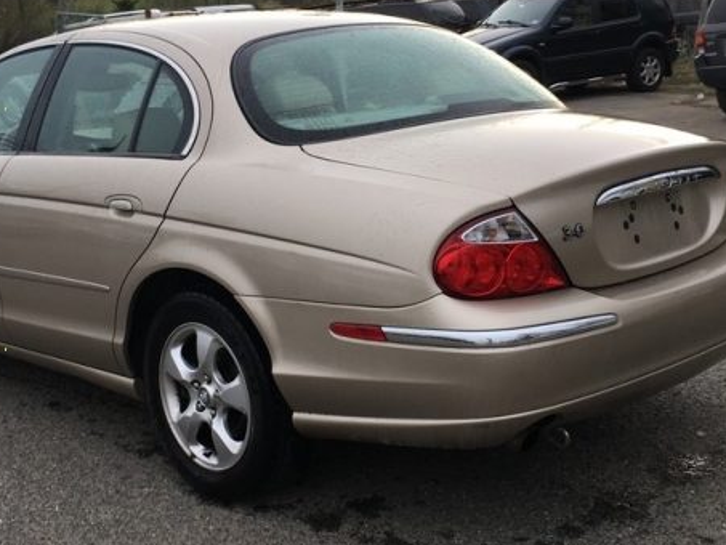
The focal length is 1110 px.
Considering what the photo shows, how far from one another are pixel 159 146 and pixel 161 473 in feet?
3.84

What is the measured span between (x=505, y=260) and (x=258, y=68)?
50.3 inches

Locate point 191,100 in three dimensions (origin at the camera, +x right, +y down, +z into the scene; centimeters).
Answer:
(-59, -59, 379)

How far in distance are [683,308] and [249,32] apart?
1.83 m

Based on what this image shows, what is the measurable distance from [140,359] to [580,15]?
47.1 feet

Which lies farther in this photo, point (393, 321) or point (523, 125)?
point (523, 125)

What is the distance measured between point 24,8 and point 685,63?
34446 millimetres

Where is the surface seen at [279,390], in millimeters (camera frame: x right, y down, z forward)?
(-257, 362, 3397)

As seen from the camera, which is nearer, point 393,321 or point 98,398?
point 393,321

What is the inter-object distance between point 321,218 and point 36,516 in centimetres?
142

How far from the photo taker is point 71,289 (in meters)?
4.04

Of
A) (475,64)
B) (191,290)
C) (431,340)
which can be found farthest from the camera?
(475,64)

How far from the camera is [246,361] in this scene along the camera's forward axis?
345 cm

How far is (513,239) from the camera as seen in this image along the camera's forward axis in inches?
121

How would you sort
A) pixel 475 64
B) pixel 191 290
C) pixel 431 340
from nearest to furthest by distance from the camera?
1. pixel 431 340
2. pixel 191 290
3. pixel 475 64

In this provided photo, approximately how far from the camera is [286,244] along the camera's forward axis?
3.31 metres

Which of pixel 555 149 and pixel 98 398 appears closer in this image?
pixel 555 149

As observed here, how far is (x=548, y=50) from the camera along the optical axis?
1655 centimetres

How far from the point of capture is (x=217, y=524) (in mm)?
3538

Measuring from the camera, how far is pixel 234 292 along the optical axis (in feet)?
11.2

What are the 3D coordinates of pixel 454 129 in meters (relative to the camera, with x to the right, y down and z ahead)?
(0.30, -0.47, 3.66)

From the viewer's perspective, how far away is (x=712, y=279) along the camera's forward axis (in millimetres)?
3510

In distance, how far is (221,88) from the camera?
3742mm
